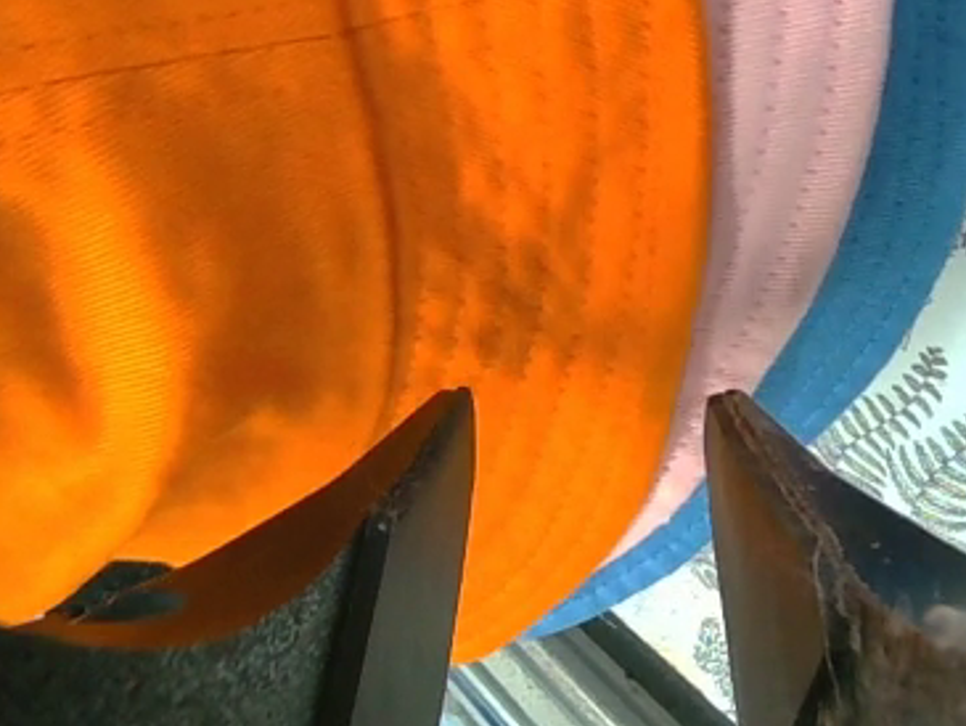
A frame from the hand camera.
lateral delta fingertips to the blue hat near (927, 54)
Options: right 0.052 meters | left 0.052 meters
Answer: right 0.052 meters
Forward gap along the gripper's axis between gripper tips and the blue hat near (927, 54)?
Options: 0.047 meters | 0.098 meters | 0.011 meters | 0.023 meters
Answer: 0.047 meters
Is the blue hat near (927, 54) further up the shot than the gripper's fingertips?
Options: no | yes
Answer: yes
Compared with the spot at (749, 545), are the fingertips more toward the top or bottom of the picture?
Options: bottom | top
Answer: top
